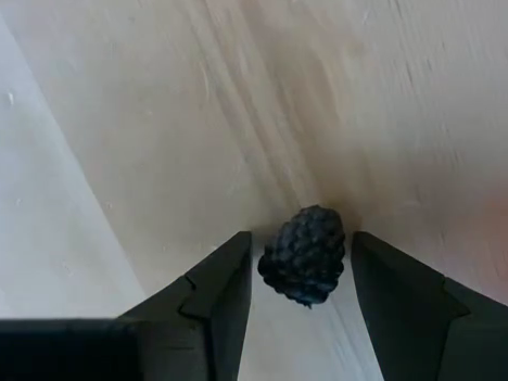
width check, the small black berry vs 9.1 mm: is it wider
Return a boolean. -> True
So how far away from us is the small black berry in this picture (mm)? -> 99
